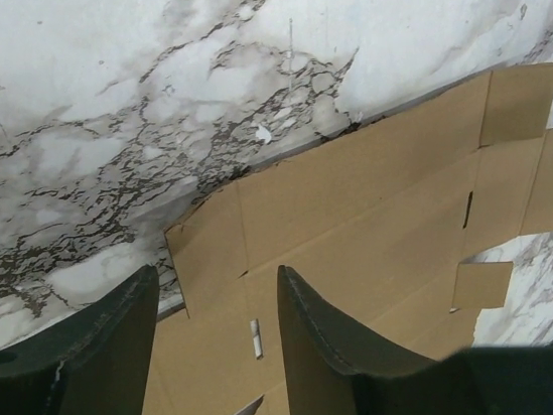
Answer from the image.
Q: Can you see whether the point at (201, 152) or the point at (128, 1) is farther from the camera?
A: The point at (201, 152)
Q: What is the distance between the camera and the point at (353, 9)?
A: 18.7 centimetres
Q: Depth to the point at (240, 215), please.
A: 18.5 centimetres
